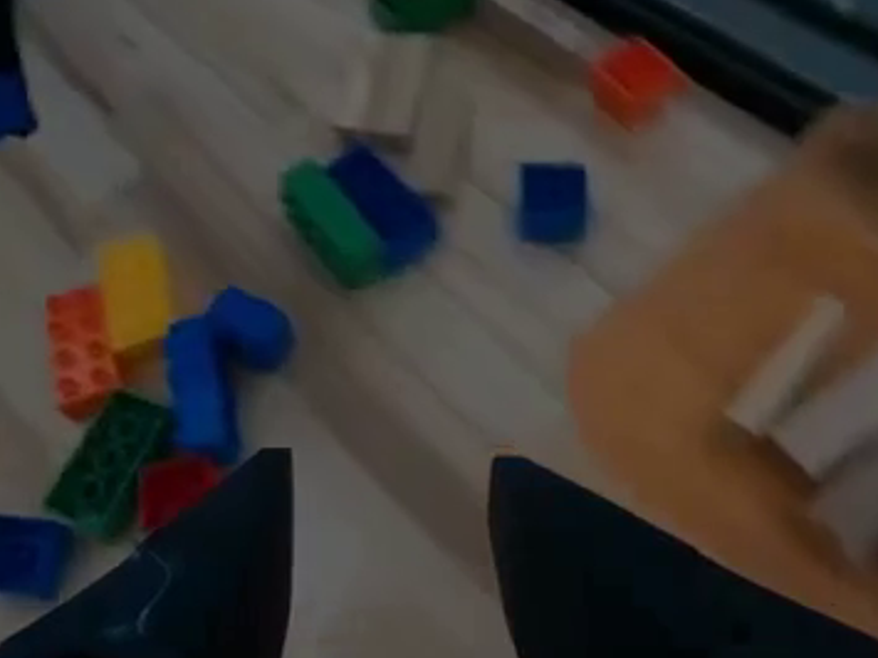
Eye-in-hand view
would 100 millimetres of forward travel leave the gripper short of the yellow brick at x=132, y=265
yes

Determine how far the end effector tips are from the small blue brick at x=396, y=211.
approx. 296 millimetres

Range to the small blue block at x=23, y=557?
approx. 344 millimetres

